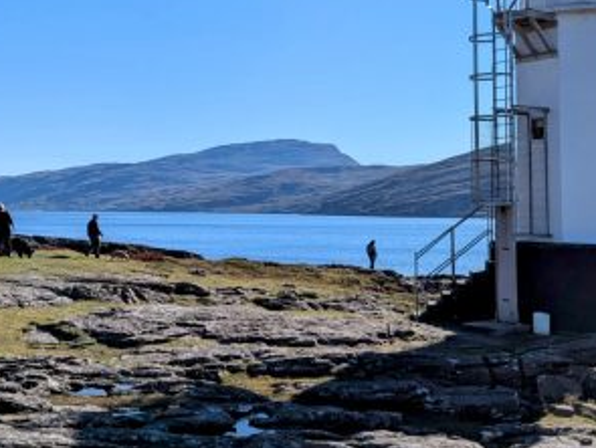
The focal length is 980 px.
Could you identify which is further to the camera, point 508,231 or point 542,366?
point 508,231

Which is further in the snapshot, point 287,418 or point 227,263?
point 227,263

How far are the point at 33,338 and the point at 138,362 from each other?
418 centimetres

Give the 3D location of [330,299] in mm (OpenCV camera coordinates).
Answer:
(1316, 3173, 42144)

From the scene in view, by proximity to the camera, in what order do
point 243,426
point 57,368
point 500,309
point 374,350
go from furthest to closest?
point 500,309 > point 374,350 > point 57,368 > point 243,426

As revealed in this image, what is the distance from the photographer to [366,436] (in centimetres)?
1867

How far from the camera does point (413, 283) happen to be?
59484 millimetres

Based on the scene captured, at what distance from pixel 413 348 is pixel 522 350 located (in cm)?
289

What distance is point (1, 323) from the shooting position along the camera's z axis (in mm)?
28556

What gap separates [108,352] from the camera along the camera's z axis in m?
26.2

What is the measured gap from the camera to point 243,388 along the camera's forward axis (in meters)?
22.6

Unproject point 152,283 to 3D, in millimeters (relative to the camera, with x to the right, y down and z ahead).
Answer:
(-5831, 2391, 39115)

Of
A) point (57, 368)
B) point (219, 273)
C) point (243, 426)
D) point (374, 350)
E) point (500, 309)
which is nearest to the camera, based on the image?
point (243, 426)

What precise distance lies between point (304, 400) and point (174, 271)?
2689cm

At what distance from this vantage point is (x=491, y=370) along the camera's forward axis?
2508 centimetres

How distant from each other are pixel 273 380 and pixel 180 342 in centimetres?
496

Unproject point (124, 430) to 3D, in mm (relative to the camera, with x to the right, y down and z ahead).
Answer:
(-3116, 3696, 17613)

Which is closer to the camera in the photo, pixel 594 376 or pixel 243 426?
pixel 243 426

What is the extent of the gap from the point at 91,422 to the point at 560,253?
17985 mm

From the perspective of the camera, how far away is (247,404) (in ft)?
68.1

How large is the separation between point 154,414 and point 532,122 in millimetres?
18174

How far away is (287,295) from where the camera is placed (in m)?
41.1

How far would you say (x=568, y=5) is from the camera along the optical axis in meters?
31.6
